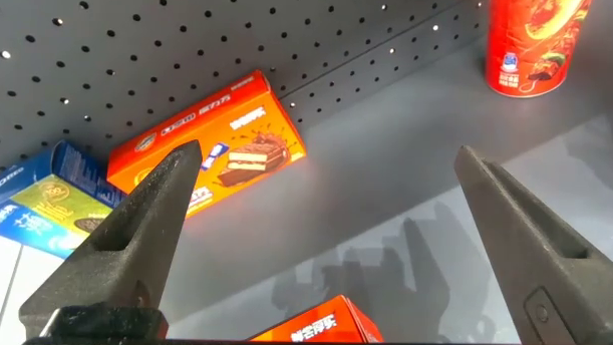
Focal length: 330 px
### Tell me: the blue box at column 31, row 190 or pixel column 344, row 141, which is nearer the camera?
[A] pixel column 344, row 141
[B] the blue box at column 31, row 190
[B]

